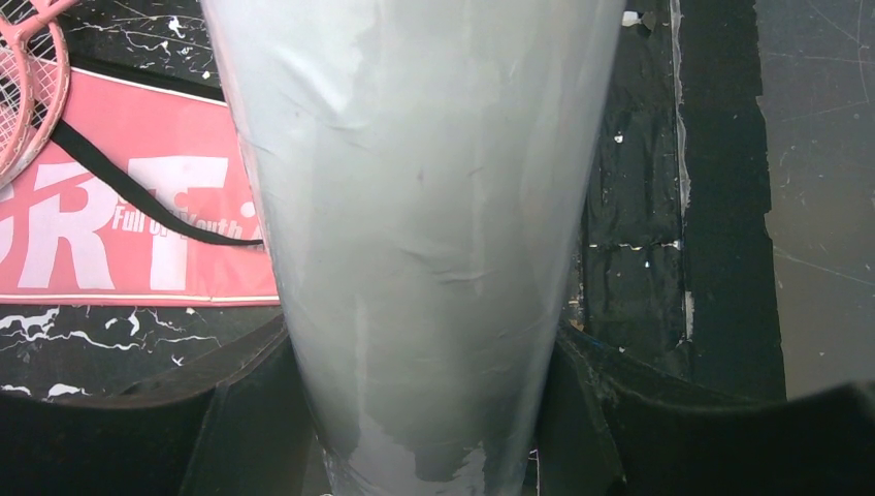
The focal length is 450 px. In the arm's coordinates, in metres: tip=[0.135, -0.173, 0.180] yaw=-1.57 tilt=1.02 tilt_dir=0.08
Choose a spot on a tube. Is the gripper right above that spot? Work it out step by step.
Tube: pixel (423, 207)
Spot straight below the gripper: (422, 305)
Error right in the image ≈ 0.013 m
Error up in the image ≈ 0.013 m
Image right, in the arm's axes = (cos(yaw), sin(yaw)) = (cos(-1.57), sin(-1.57)) = (0.001, -1.000)
Image up, in the arm's axes = (-sin(yaw), cos(yaw)) = (1.000, 0.001)
Move = error right × image right + error up × image up = 0.013 × (0.001, -1.000) + 0.013 × (1.000, 0.001) = (0.013, -0.013) m
Target = tip + move = (0.135, -0.173) + (0.013, -0.013) = (0.148, -0.186) m
Length of the move = √(0.013² + (-0.013)²) = 0.018 m
Lined up (within 0.02 m)? 0.018 < 0.02, so yes
